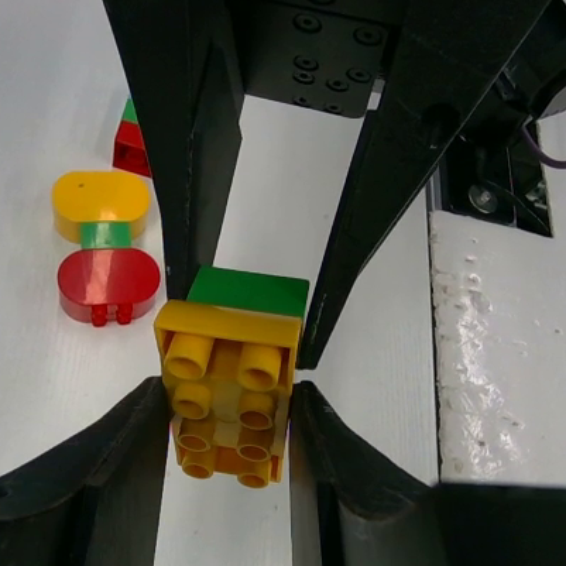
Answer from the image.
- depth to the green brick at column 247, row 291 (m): 0.15
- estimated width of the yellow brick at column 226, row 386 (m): 0.03
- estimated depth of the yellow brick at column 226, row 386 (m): 0.12
